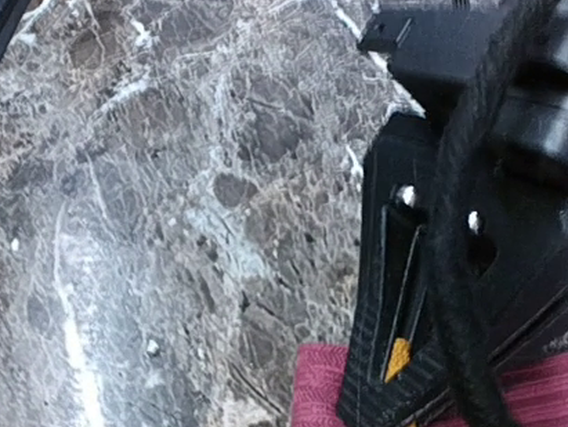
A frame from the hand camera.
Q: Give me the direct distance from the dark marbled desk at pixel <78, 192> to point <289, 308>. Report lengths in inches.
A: 4 inches
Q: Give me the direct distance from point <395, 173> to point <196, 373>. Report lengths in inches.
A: 3 inches
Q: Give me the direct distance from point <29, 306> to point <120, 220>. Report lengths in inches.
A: 2 inches
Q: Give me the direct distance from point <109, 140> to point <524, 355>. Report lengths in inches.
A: 7 inches
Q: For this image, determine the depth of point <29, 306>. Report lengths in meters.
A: 0.15 meters
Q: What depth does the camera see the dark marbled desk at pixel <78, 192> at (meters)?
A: 0.18 meters
